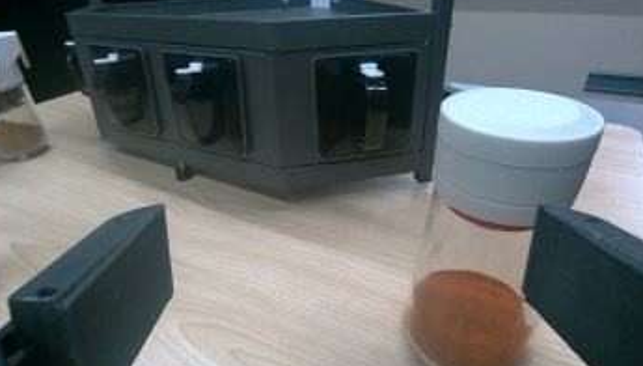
(1) From the camera's point of view, which is nearer: the jar near (500, 232) or pixel (200, 350)?
Solution: Looks like the jar near (500, 232).
(2) the camera and pixel (287, 111) more than 70 centimetres apart? Reply YES or NO.
Solution: NO
(3) Pick the nearer of pixel (241, 193) and pixel (394, 56).
Solution: Pixel (394, 56), I think.
(4) Are the camera and pixel (198, 262) separated by more than 50 centimetres? Reply YES or NO.
Solution: NO
(5) Estimate the camera's range to pixel (427, 168). I need it in cm.
Solution: 36.0 centimetres, roughly.
(6) What's the distance from my viewpoint to pixel (286, 53) (cm)?
Solution: It's about 28.2 centimetres away.
